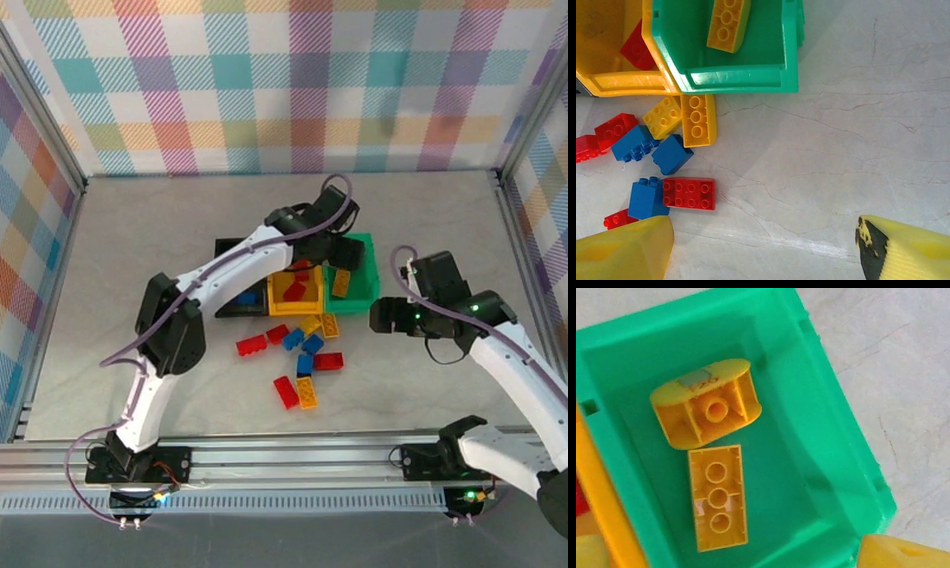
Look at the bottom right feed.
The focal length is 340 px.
Q1. Follow the gripper's pointing line: does it get within 40 mm of the yellow-orange bin near (591, 469)?
A. No B. Yes
A1. A. No

Q2. I need the distance from the fingertips to the green bin near (837, 478).
A. 120 mm B. 74 mm C. 46 mm D. 192 mm
A2. A. 120 mm

Q3. Along the approach direction, how far is the yellow-orange bin near (591, 469) past the fingertips?
A. 105 mm B. 54 mm
A3. B. 54 mm

